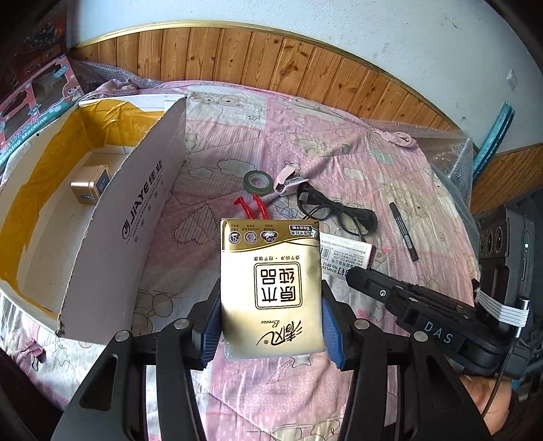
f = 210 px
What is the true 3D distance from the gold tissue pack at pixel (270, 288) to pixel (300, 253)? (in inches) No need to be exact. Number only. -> 1
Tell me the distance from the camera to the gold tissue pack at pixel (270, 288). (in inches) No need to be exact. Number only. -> 4
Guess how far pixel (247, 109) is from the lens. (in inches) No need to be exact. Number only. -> 19
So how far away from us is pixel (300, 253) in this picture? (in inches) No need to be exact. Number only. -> 4
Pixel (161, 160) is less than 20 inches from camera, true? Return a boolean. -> True
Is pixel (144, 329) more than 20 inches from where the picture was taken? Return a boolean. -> False
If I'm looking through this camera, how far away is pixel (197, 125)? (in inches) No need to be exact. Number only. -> 16
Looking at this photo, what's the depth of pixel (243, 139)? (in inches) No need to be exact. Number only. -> 16
